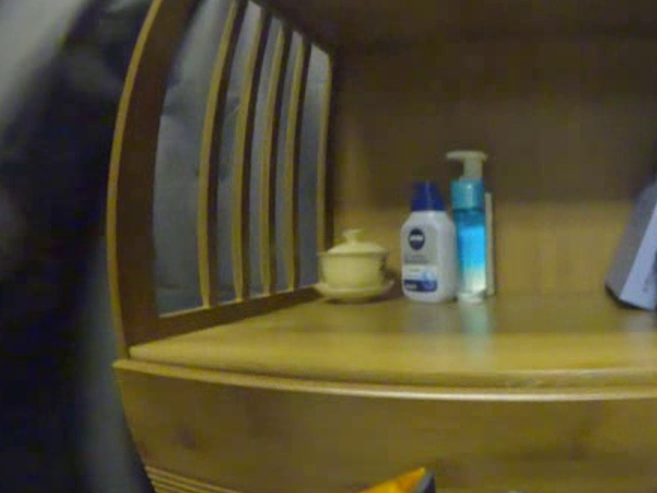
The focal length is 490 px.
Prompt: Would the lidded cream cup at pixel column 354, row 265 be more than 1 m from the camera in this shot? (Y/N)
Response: N

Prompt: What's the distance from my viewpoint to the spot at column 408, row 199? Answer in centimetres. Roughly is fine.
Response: 61 cm

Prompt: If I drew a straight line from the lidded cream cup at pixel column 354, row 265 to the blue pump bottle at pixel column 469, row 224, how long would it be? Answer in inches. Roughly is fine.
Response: 5 in

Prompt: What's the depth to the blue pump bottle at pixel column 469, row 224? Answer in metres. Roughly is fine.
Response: 0.50 m

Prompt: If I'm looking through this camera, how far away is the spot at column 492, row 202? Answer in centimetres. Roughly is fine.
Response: 56 cm

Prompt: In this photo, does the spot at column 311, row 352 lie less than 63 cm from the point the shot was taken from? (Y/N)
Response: Y

